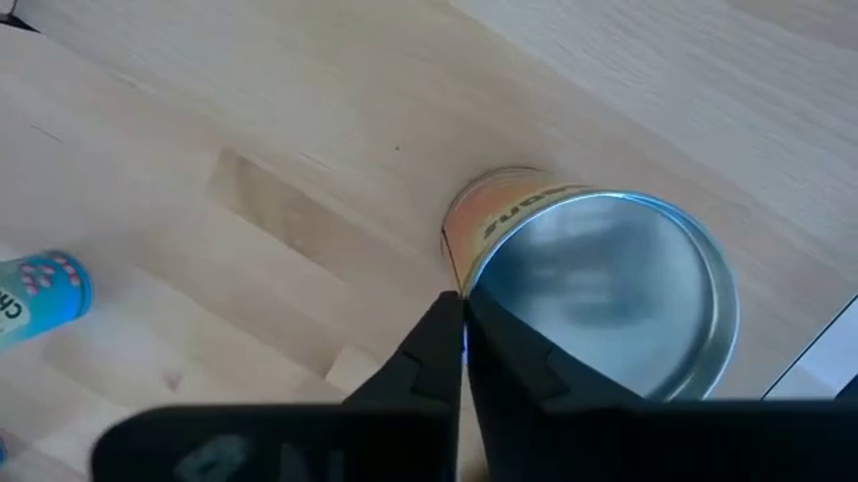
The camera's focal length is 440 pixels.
required lateral move for the pale wood board near x=329, y=109: left
fingertip plane to the can near x=46, y=285: 0.226 meters
remaining stroke from the gripper tips to the pale wood board near x=329, y=109: 0.114 meters
the can near x=46, y=285 left-right relation to gripper: left
